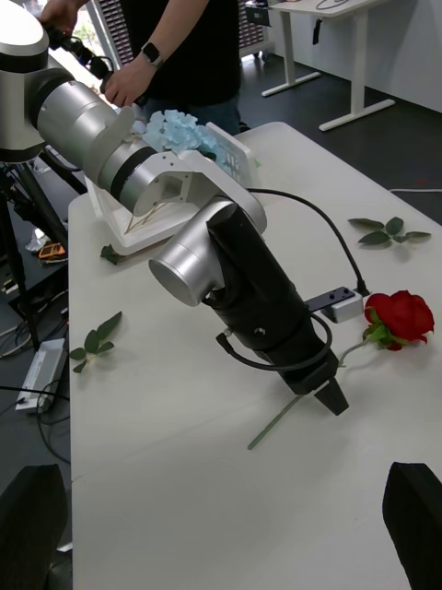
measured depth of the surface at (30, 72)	36.2 cm
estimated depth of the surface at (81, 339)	68.6 cm
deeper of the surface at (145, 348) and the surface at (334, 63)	the surface at (334, 63)
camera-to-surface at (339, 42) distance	295.7 cm
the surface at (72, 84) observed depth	37.7 cm
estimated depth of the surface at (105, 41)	366.3 cm
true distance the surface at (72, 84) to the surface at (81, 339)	44.7 cm
